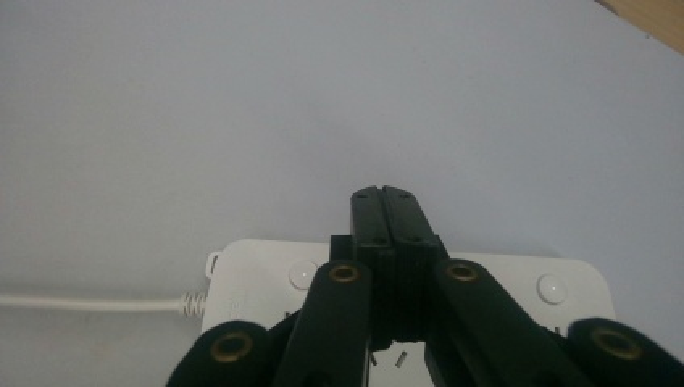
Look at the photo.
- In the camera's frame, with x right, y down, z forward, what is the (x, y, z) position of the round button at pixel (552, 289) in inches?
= [4.2, 1.9, 6.9]
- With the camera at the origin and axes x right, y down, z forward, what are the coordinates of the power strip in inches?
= [-1.6, 1.6, 6.9]
